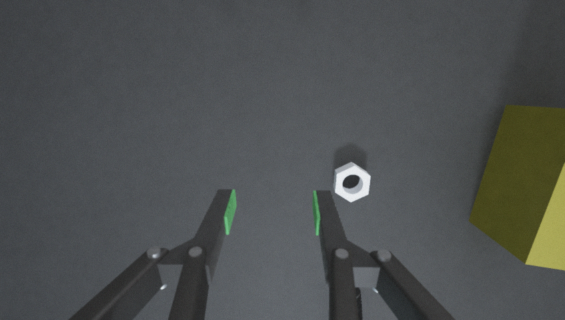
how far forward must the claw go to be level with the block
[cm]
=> 4.1
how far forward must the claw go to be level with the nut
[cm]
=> 7.4
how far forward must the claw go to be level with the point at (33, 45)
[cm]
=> 11.6
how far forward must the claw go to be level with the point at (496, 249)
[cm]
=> 6.5
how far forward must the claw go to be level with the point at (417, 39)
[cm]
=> 10.7
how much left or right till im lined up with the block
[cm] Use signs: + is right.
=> +16.3
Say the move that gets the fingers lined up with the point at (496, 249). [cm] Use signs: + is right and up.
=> [+18.6, -9.4]
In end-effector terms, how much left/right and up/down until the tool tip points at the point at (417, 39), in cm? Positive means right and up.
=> [+10.1, +6.8]
